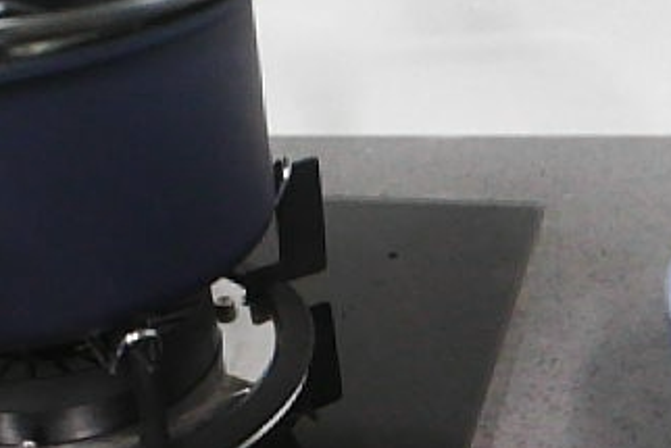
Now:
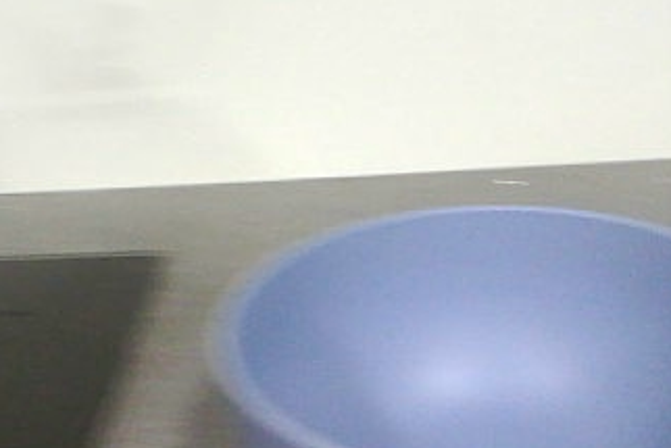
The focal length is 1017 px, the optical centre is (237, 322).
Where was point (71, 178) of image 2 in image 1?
[438, 122]
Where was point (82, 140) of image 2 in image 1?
[455, 84]
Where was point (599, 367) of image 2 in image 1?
out of view
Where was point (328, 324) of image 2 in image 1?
out of view
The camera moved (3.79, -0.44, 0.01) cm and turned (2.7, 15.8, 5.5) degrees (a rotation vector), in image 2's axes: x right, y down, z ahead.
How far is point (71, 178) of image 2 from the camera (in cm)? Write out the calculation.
In image 1: (438, 122)
Lens distortion: small
With the camera's turn undone = (438, 122) rotated by (-2.7, -15.8, -5.5) degrees = (137, 169)
Disparity in x = 137 - 71 = 66 px
Pixels from centre = 137 - 237 = -100 px
Depth = (focal length × move right - pixels from centre × move ahead) / disparity = (1017 × 3.79 - (-100) × 0.01) / 66 = (3854.43 - (-1)) / 66 = 3855.43 / 66 = 58.4 cm
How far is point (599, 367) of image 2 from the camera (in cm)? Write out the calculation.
In image 1: out of view, so can't triangulate
Depth by eye ≈ 32.4 cm
